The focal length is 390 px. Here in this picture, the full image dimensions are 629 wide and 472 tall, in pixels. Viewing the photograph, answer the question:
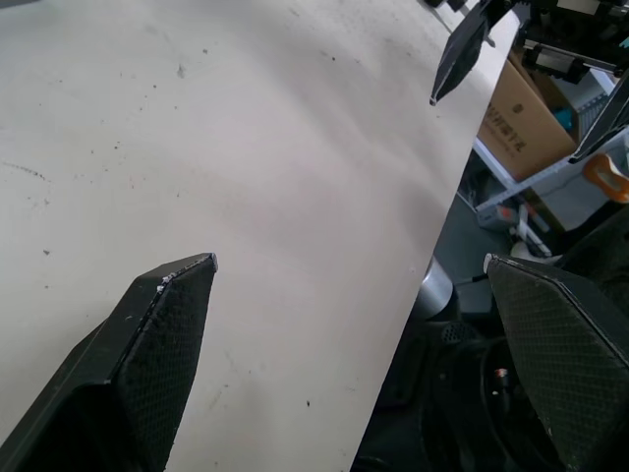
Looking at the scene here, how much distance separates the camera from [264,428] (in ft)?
0.389

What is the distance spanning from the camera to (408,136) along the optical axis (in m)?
0.251

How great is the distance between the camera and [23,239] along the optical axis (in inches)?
4.06

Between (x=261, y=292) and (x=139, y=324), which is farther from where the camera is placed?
(x=261, y=292)

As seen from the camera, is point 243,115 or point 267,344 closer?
point 267,344

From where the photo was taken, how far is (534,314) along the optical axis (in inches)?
3.13

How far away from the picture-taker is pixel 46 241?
10.6 cm

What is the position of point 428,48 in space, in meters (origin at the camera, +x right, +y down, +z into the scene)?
(0.102, -0.164, 0.343)

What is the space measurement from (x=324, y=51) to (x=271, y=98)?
0.227 ft

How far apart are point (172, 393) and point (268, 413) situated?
0.188ft

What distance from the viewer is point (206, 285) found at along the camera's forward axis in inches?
3.71

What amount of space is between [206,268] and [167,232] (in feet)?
0.136

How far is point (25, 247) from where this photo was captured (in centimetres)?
10.2

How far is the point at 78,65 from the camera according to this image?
134mm

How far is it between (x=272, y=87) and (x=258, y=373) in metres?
0.133

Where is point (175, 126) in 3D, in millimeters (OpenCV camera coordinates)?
(-53, -41, 148)

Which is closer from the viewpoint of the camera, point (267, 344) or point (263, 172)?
point (267, 344)

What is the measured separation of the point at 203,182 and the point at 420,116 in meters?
0.184

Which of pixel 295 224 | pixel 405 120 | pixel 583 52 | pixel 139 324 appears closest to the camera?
pixel 139 324

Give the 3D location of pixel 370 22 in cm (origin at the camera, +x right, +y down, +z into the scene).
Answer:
(4.2, -15.8, 29.0)

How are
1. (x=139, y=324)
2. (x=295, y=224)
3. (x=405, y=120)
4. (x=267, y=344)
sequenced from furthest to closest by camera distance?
(x=405, y=120), (x=295, y=224), (x=267, y=344), (x=139, y=324)

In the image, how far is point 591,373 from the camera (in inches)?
2.49
